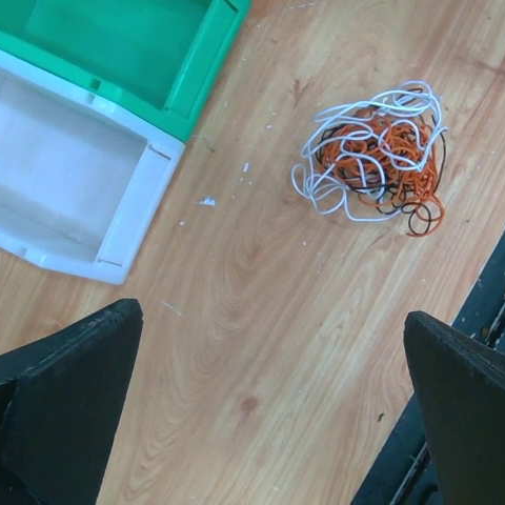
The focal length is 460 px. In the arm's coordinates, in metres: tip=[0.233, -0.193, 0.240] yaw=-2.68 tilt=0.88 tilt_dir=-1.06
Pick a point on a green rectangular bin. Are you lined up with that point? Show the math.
Green rectangular bin: at (139, 49)
Where the gripper would land if lowered straight down: (288, 281)
Gap right in the image ≈ -0.127 m
Gap up in the image ≈ 0.188 m
Image right, in the arm's axes = (cos(yaw), sin(yaw)) = (cos(-2.68), sin(-2.68)) = (-0.895, -0.445)
Image up, in the arm's axes = (-sin(yaw), cos(yaw)) = (0.445, -0.895)
Move = gap right × image right + gap up × image up = -0.127 × (-0.895, -0.445) + 0.188 × (0.445, -0.895) = (0.197, -0.112) m
Target = tip + move = (0.233, -0.193) + (0.197, -0.112) = (0.430, -0.305) m
Distance to move = √(0.197² + (-0.112)²) = 0.227 m
Lined up (within 0.02 m)? 0.227 ≥ 0.02, so no
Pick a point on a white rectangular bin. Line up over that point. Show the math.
White rectangular bin: at (6, 149)
Where the gripper would land if lowered straight down: (288, 281)
Gap right in the image ≈ -0.239 m
Gap up in the image ≈ 0.105 m
Image right, in the arm's axes = (cos(yaw), sin(yaw)) = (cos(-2.68), sin(-2.68)) = (-0.895, -0.445)
Image up, in the arm's axes = (-sin(yaw), cos(yaw)) = (0.445, -0.895)
Move = gap right × image right + gap up × image up = -0.239 × (-0.895, -0.445) + 0.105 × (0.445, -0.895) = (0.261, 0.012) m
Target = tip + move = (0.233, -0.193) + (0.261, 0.012) = (0.494, -0.181) m
Distance to move = √(0.261² + 0.012²) = 0.261 m
Lined up to begin with (within 0.02 m)? 0.261 ≥ 0.02, so no
